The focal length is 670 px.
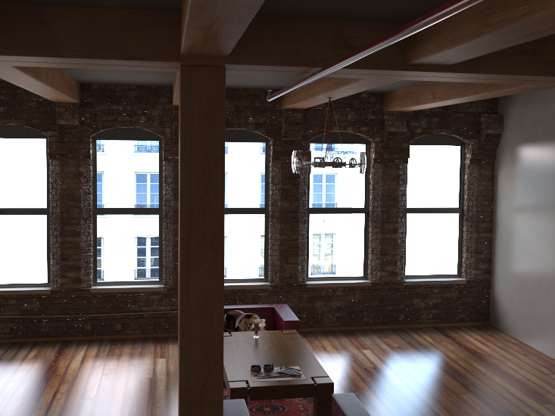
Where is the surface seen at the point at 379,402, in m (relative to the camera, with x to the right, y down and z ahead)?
(1.04, 1.98, 6.84)

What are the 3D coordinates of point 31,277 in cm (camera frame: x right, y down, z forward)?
(-328, 93, 905)

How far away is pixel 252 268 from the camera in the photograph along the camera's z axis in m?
9.52

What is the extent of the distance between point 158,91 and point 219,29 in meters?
5.84

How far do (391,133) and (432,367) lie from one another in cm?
326

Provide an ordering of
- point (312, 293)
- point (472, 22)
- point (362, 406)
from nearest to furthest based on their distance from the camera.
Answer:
point (472, 22) < point (362, 406) < point (312, 293)

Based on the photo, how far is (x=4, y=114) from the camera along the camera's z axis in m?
8.62

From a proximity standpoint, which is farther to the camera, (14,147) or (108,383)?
(14,147)

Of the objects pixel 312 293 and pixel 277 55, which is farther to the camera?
pixel 312 293

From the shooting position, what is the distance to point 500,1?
10.3 feet

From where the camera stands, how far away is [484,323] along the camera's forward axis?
32.8 ft

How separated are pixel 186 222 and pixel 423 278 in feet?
20.6

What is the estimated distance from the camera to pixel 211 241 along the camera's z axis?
4.41 metres

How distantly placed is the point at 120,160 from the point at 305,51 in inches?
212

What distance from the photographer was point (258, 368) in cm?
605

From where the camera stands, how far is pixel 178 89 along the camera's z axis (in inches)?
255

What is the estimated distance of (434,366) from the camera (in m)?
8.01

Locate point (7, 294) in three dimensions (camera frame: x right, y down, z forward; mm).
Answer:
(-3507, 1127, 8842)

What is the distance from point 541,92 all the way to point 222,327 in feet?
19.7

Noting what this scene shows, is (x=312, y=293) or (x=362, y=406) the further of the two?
(x=312, y=293)

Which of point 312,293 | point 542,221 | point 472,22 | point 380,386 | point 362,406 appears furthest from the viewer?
point 312,293

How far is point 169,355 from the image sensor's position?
8388 mm

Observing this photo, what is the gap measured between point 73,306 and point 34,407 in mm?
2437
